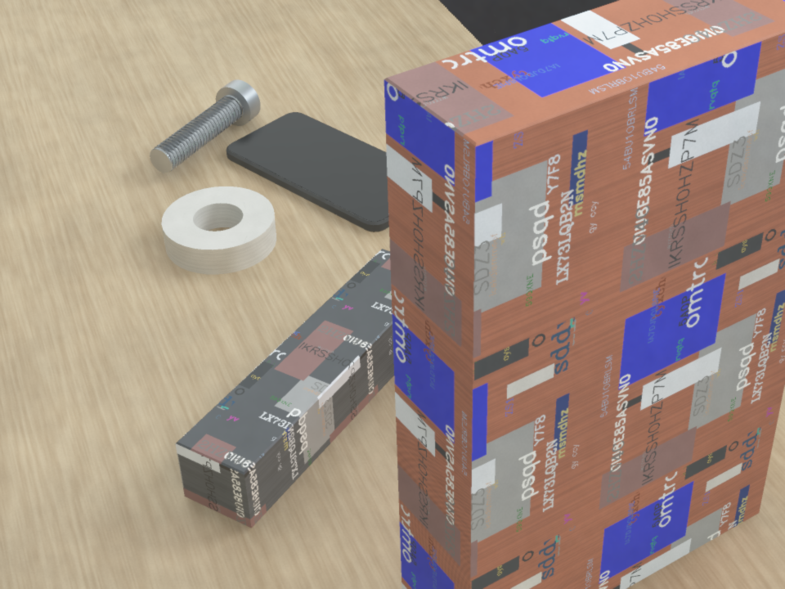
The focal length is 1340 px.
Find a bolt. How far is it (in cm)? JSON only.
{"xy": [208, 125], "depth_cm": 93.8}
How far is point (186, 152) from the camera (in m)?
0.92
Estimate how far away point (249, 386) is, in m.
0.69
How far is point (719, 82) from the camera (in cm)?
47.5
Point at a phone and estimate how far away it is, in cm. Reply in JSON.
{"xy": [320, 167], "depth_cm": 91.6}
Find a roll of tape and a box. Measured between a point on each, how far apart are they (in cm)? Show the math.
Roll of tape: at (220, 245), depth: about 82.6 cm
Box: at (293, 401), depth: about 68.1 cm
Difference across the image: about 10.1 cm
Depth difference = 82.6 - 68.1 = 14.5 cm
Total distance = sqrt(difference across the image^2 + depth difference^2) = sqrt(10.1^2 + 14.5^2) = 17.7 cm
